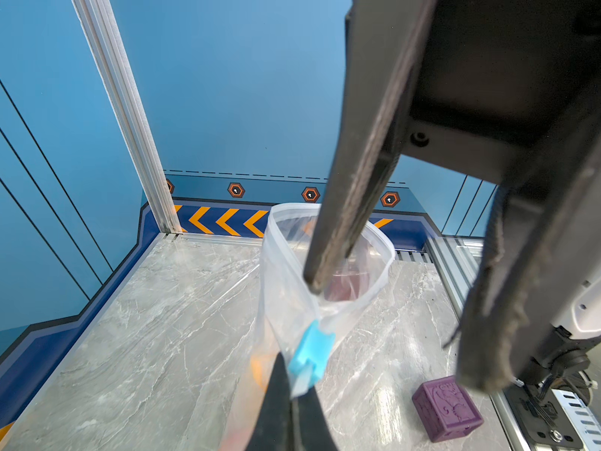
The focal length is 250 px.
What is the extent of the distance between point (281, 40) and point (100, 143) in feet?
1.356

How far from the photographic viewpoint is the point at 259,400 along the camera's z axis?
350mm

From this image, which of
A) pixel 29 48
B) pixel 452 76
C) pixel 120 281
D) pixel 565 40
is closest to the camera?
pixel 565 40

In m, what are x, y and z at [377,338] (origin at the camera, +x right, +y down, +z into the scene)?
(0.143, 0.197, 0.481)

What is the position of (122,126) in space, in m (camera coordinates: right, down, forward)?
(-0.402, -0.208, 0.551)

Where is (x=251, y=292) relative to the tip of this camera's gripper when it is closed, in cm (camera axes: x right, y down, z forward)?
(-10.4, 8.8, 45.1)

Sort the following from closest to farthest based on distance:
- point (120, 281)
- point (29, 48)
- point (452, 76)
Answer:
point (452, 76) → point (29, 48) → point (120, 281)

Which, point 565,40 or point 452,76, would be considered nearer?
point 565,40

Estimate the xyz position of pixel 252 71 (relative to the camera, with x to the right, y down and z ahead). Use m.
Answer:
(-0.097, -0.288, 0.495)

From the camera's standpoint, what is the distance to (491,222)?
0.269 ft

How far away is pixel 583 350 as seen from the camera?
0.343 meters

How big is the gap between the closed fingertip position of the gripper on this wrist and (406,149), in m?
0.098

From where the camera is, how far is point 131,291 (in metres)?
0.542

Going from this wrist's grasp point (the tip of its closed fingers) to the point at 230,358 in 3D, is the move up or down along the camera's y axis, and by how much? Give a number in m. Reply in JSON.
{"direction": "down", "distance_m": 0.170}

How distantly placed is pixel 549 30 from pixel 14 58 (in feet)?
1.916

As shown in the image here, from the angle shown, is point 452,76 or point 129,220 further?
point 129,220

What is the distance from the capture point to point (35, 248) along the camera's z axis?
1.294 feet

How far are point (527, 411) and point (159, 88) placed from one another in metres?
0.848

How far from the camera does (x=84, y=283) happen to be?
49.1 cm

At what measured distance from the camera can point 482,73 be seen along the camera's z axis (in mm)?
78

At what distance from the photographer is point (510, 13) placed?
0.064 m

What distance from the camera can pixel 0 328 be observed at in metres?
0.356

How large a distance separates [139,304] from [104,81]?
43.5cm

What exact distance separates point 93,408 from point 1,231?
28.0 cm

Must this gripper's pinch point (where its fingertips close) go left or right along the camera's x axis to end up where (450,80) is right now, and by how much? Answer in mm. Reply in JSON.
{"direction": "right", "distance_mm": 53}

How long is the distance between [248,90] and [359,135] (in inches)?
20.76

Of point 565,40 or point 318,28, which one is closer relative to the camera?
point 565,40
